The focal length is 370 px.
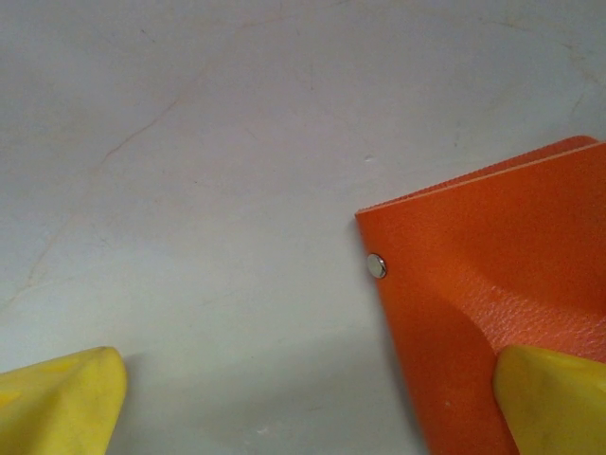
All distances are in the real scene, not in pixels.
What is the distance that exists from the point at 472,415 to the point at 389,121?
7.8 centimetres

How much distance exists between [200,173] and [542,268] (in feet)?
0.293

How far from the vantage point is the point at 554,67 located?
0.100 meters

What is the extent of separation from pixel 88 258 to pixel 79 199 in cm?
1.6

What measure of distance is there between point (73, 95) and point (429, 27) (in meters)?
0.097

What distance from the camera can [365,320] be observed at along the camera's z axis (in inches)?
4.00

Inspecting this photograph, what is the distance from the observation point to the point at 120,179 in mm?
99

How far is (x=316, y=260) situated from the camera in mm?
101

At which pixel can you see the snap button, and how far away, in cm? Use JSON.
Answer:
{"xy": [378, 266], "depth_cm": 9.1}

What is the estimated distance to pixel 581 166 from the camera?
0.291 feet

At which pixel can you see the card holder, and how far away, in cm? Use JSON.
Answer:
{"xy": [483, 285], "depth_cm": 8.9}

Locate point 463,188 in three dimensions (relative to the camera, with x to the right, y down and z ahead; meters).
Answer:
(0.038, -0.009, 0.089)

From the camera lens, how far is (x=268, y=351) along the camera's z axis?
0.333 feet

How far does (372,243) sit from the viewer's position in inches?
3.65

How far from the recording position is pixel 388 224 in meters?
0.089

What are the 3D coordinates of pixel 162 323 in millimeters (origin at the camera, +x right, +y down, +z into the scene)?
(-38, 26, 101)
